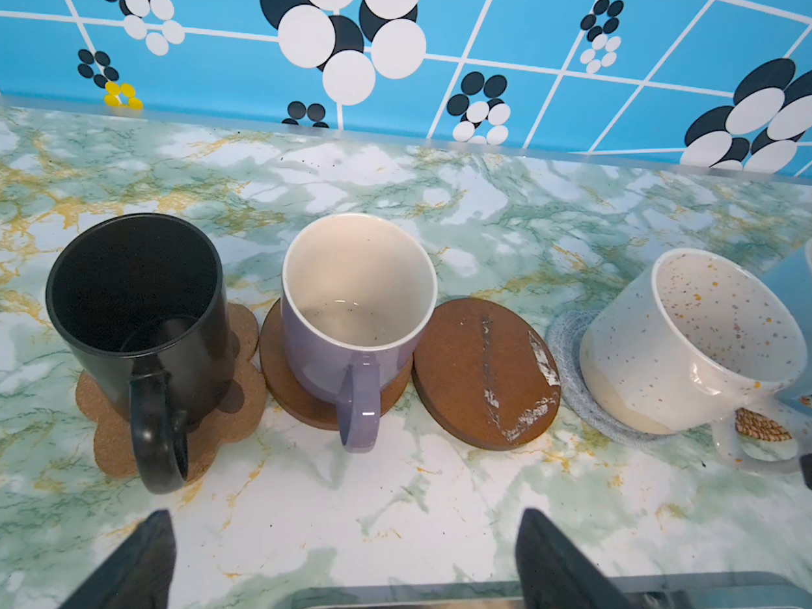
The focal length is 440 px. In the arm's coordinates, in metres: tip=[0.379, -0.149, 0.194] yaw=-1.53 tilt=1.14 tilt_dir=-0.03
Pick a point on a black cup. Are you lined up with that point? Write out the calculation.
Black cup: at (136, 280)
Going straight down, the gripper lands at: (291, 602)
Error right in the image: about -0.104 m
Error up in the image: about 0.143 m
Image right, in the arm's axes = (cos(yaw), sin(yaw)) = (cos(-1.53), sin(-1.53)) = (0.041, -0.999)
Image up, in the arm's axes = (-sin(yaw), cos(yaw)) = (0.999, 0.041)
Move = error right * image right + error up * image up = -0.104 * (0.041, -0.999) + 0.143 * (0.999, 0.041) = (0.139, 0.110) m
Target = tip + move = (0.379, -0.149) + (0.139, 0.110) = (0.518, -0.039) m
Distance to move = sqrt(0.139^2 + 0.110^2) = 0.177 m
Lined up (within 0.02 m)? 0.177 >= 0.02, so no
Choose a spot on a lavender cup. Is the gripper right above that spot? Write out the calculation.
Lavender cup: at (357, 269)
Going straight down, the gripper lands at: (291, 602)
Error right in the image: about 0.031 m
Error up in the image: about 0.168 m
Image right, in the arm's axes = (cos(yaw), sin(yaw)) = (cos(-1.53), sin(-1.53)) = (0.041, -0.999)
Image up, in the arm's axes = (-sin(yaw), cos(yaw)) = (0.999, 0.041)
Move = error right * image right + error up * image up = 0.031 * (0.041, -0.999) + 0.168 * (0.999, 0.041) = (0.169, -0.024) m
Target = tip + move = (0.379, -0.149) + (0.169, -0.024) = (0.548, -0.173) m
Distance to move = sqrt(0.169^2 + (-0.024)^2) = 0.171 m
Lined up (within 0.02 m)? 0.171 >= 0.02, so no
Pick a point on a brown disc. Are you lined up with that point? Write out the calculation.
Brown disc: at (487, 372)
Going straight down, the gripper lands at: (291, 602)
Error right in the image: about 0.133 m
Error up in the image: about 0.127 m
Image right, in the arm's axes = (cos(yaw), sin(yaw)) = (cos(-1.53), sin(-1.53)) = (0.041, -0.999)
Image up, in the arm's axes = (-sin(yaw), cos(yaw)) = (0.999, 0.041)
Move = error right * image right + error up * image up = 0.133 * (0.041, -0.999) + 0.127 * (0.999, 0.041) = (0.132, -0.128) m
Target = tip + move = (0.379, -0.149) + (0.132, -0.128) = (0.511, -0.277) m
Distance to move = sqrt(0.132^2 + (-0.128)^2) = 0.184 m
Lined up (within 0.02 m)? 0.184 >= 0.02, so no
